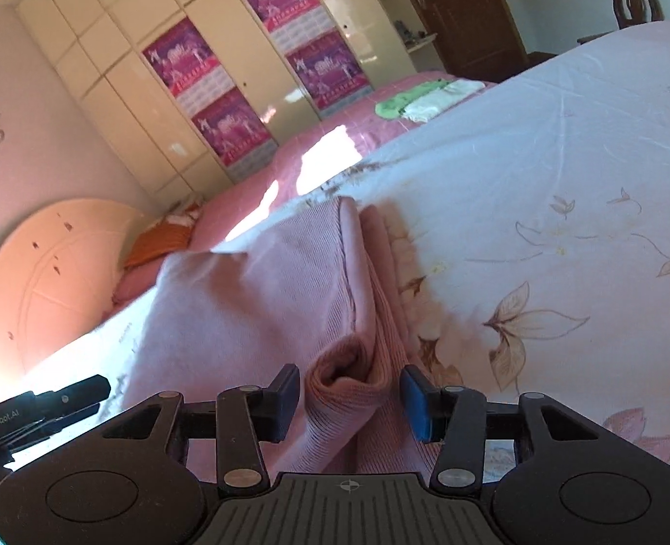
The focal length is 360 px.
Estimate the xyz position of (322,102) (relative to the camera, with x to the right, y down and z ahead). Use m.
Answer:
(-0.089, -1.122, 2.224)

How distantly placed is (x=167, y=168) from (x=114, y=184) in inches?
16.07

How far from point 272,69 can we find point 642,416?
95.94 inches

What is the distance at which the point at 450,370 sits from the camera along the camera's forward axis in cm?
19.8

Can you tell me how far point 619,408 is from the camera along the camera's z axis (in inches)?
4.95

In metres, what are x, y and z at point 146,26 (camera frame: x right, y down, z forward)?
(-1.227, -1.584, 1.707)

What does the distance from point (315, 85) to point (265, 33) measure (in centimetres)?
48.8

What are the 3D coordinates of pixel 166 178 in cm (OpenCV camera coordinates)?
(-119.1, -67.0, 232.3)

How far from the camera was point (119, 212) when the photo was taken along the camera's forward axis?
1.903 meters

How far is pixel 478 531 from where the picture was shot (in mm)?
43

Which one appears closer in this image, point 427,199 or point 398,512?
point 398,512

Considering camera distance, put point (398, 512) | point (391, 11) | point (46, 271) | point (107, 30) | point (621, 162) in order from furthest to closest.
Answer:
point (391, 11)
point (107, 30)
point (46, 271)
point (621, 162)
point (398, 512)

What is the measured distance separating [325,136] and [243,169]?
1.024 meters

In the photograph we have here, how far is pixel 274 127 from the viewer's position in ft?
7.447

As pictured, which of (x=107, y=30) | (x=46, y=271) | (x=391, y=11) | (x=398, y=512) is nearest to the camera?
(x=398, y=512)

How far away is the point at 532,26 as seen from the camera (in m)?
2.207

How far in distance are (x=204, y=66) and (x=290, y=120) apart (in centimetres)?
69.9

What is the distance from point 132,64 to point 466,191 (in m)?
2.477

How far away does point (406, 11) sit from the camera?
7.285ft

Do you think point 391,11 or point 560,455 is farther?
point 391,11

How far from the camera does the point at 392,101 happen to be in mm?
1407

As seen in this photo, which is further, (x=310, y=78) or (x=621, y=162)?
(x=310, y=78)

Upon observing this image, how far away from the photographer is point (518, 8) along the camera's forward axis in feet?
7.196
